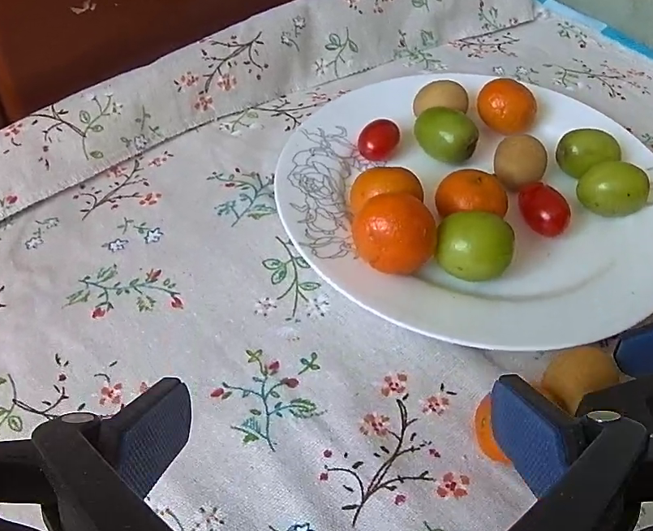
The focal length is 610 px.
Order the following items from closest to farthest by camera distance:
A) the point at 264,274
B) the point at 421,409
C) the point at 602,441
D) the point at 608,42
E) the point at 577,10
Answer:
the point at 602,441 → the point at 421,409 → the point at 264,274 → the point at 608,42 → the point at 577,10

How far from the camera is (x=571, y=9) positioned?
1.466ft

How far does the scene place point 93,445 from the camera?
101mm

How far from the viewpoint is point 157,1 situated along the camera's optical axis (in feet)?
1.06

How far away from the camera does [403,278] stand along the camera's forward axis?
24.2 centimetres

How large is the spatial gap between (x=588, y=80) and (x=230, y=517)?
35.2 centimetres

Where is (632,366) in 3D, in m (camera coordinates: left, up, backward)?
(-0.111, -0.038, -0.198)

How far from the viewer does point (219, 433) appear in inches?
8.33

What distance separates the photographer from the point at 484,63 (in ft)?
1.27

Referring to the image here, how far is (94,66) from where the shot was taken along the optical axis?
325mm

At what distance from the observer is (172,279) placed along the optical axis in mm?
258

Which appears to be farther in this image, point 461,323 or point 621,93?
point 621,93

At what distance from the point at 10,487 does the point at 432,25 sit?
1.322 ft

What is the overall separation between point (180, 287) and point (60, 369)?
0.06 meters

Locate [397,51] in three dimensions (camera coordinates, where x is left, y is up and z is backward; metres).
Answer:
(-0.048, 0.147, -0.397)

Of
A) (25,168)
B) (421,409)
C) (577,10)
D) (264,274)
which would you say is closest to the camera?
(421,409)

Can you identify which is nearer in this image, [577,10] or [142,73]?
[142,73]

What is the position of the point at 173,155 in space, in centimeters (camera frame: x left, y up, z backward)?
(8.5, 6.1, -32.5)

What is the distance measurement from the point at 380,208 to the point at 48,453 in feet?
0.55

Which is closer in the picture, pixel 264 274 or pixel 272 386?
pixel 272 386

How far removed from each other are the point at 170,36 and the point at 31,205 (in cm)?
13.2

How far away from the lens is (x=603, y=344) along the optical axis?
226 mm

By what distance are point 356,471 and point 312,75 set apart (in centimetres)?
25.6
